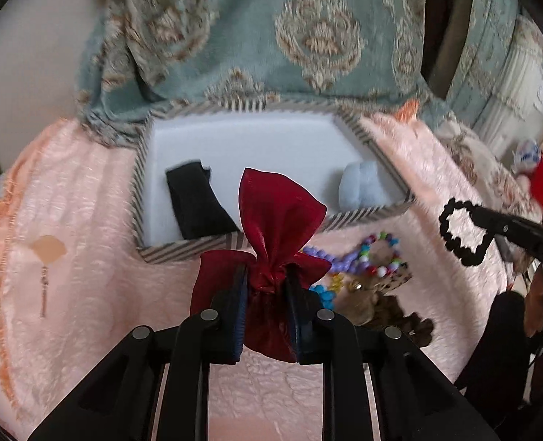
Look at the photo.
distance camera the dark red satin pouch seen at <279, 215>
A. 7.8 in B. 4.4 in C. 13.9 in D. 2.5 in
B
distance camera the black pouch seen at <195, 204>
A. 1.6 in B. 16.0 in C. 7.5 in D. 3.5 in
C
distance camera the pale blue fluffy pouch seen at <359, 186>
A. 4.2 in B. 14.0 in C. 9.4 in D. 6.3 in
C
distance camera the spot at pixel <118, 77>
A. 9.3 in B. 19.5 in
A
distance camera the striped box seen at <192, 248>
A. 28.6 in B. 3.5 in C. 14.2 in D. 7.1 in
D
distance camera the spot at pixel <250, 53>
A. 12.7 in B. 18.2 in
A
